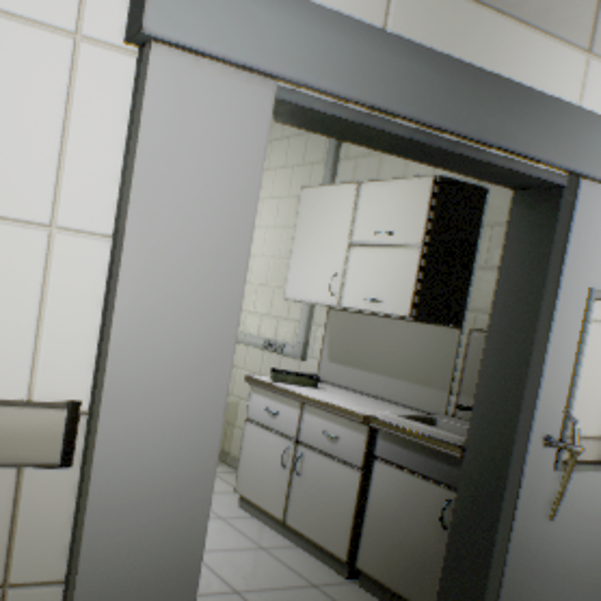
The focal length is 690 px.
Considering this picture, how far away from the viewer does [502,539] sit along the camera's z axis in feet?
9.55

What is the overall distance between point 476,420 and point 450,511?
61 cm

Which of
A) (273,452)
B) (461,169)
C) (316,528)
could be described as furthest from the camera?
(273,452)

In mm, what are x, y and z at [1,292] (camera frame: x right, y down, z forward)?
(-782, -20, 1691)

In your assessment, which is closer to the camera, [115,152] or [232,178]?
[115,152]

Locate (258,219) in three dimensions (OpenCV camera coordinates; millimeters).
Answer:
(-414, -694, 6126)

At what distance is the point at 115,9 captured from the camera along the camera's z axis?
5.98 ft

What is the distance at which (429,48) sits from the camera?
7.79 feet

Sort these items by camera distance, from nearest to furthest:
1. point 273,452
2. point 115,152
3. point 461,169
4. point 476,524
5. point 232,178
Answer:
point 115,152 < point 232,178 < point 461,169 < point 476,524 < point 273,452

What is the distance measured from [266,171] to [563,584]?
4.03 meters

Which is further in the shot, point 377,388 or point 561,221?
point 377,388

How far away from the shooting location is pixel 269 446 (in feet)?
15.1

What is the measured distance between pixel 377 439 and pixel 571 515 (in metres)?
1.04

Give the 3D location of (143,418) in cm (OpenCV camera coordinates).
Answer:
(-45, 33, 188)

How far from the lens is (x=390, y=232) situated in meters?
4.21

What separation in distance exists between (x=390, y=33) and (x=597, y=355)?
173 centimetres

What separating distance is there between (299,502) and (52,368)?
2.80 metres

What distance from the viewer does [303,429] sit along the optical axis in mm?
4350

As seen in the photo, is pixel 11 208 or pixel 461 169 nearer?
pixel 11 208

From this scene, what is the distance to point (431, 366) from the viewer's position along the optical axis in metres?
4.41

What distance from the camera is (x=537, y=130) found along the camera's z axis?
265cm

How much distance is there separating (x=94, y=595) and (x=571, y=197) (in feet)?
7.40

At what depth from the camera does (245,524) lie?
453cm
